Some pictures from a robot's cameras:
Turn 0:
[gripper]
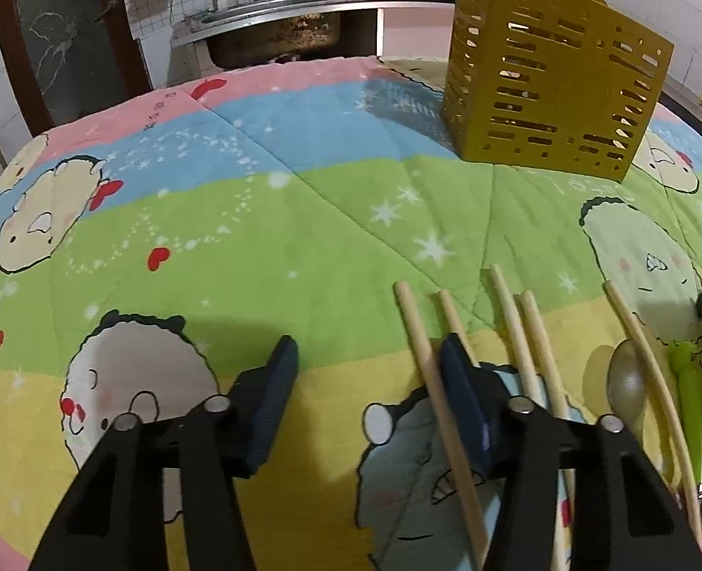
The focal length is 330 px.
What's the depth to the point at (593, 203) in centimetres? Roughly 16.4 cm
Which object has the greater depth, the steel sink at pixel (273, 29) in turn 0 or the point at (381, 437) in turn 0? The steel sink at pixel (273, 29) in turn 0
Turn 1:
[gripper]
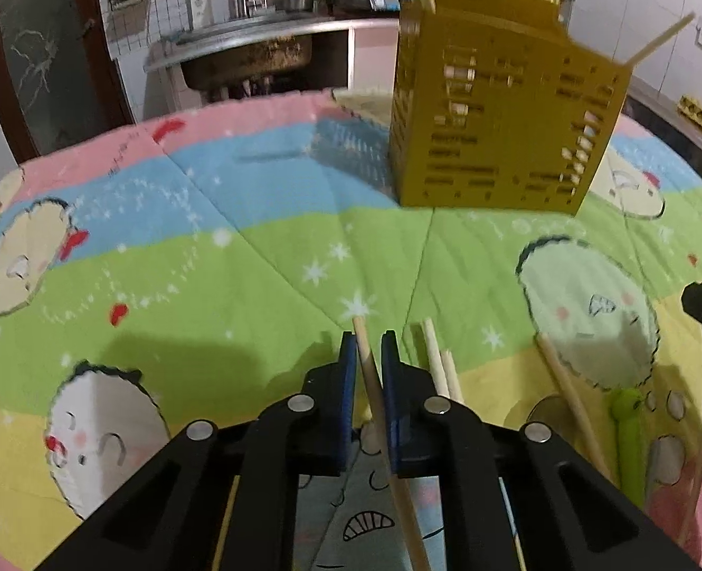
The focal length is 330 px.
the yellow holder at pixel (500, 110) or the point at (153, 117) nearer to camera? The yellow holder at pixel (500, 110)
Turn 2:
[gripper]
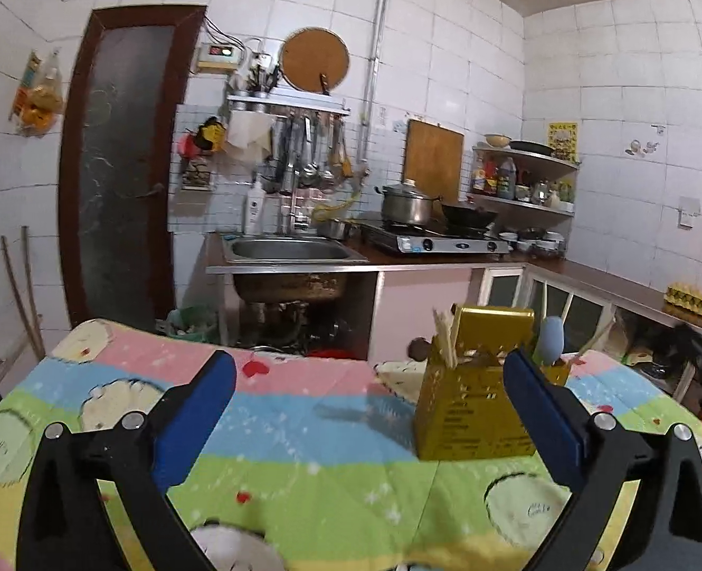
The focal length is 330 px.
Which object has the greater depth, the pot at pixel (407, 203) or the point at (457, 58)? The point at (457, 58)
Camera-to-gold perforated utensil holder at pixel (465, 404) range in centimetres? Roughly 30.1 cm
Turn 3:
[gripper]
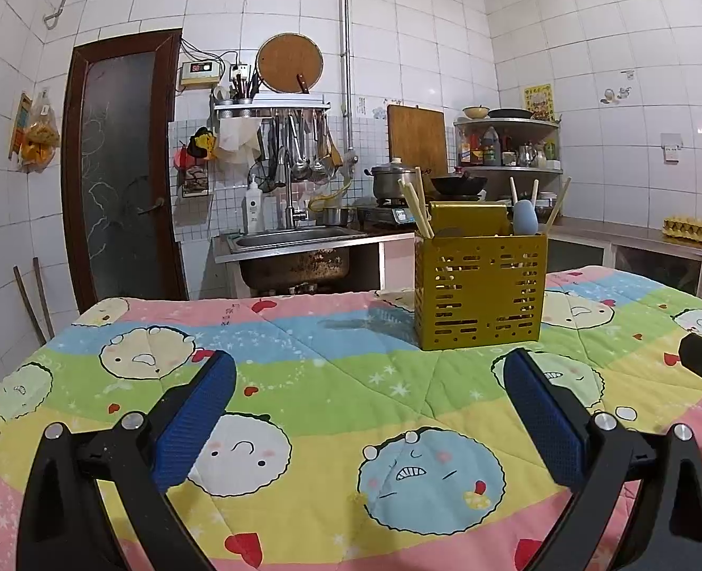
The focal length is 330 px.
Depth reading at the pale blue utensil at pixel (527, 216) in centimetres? Roughly 35.1 cm
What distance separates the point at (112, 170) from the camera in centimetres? Roughly 121.4 cm
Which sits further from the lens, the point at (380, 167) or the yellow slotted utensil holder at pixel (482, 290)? The point at (380, 167)
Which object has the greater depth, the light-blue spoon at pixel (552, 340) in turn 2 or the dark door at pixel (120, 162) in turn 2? The dark door
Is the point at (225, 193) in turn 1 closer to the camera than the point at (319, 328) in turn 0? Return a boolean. False
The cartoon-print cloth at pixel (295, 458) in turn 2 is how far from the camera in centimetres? Roughly 30.9 cm
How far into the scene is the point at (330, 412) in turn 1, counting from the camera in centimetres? Roughly 7.9 cm
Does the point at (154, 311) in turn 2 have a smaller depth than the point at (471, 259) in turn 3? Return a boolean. False
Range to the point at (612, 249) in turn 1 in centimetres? Roughly 18.7 cm
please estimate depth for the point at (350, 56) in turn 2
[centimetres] Roughly 139.9 cm
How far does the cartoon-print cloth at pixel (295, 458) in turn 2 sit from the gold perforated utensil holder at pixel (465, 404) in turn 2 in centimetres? Roughly 18.5 cm
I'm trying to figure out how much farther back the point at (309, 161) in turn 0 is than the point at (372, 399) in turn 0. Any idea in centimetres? Roughly 7.4 cm
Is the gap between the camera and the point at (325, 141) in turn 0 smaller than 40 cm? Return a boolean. True
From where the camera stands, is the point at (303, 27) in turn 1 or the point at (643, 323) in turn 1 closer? The point at (643, 323) in turn 1
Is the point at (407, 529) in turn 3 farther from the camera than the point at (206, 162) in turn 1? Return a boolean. False
